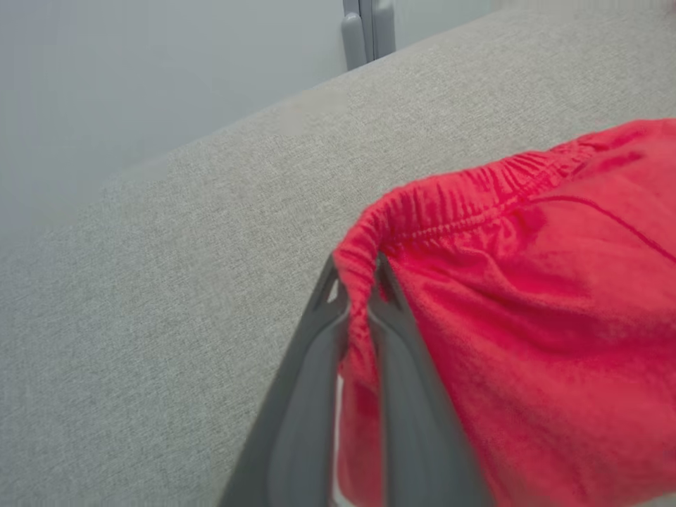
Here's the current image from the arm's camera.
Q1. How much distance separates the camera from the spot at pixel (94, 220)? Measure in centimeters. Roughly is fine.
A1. 27

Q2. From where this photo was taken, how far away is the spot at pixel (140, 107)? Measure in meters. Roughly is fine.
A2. 0.56

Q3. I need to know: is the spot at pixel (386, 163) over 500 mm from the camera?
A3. no

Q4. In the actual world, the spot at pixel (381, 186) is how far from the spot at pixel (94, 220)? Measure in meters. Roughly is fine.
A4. 0.23

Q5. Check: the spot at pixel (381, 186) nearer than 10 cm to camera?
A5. no

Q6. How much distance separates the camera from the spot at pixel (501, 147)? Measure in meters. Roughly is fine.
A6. 0.24

